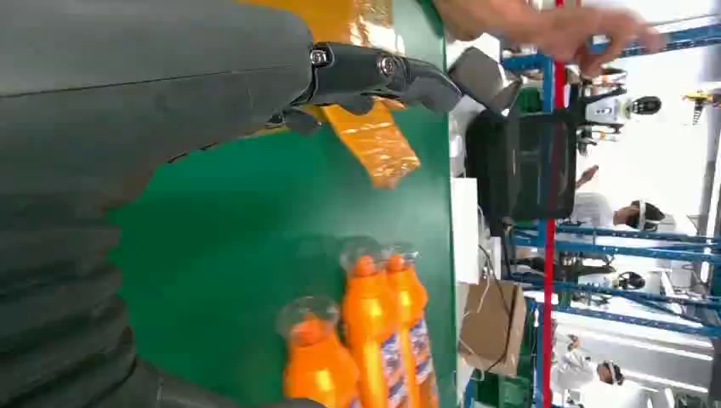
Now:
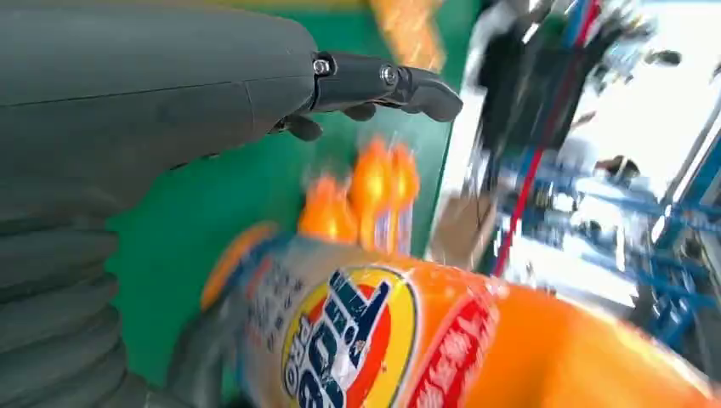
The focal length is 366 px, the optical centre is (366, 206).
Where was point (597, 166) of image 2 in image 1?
[616, 218]
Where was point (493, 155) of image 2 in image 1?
[504, 233]
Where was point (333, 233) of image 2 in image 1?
[328, 388]
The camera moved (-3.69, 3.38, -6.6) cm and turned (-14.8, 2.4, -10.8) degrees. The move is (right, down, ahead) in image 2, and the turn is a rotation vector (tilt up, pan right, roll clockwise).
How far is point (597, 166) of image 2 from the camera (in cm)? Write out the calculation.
In image 1: (616, 218)
Lens distortion: small
With the camera's turn undone = (616, 218) rotated by (14.8, -2.4, 10.8) degrees = (598, 169)
Parallax in y = 169 − 166 = 3 px, too small to triangulate
Depth ≈ 252.4 cm
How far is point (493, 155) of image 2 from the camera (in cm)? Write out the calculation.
In image 1: (504, 233)
Lens distortion: small
With the camera's turn undone = (504, 233) rotated by (14.8, -2.4, 10.8) degrees = (489, 163)
Parallax in y = 163 − 155 = 8 px, too small to triangulate
Depth ≈ 117.6 cm
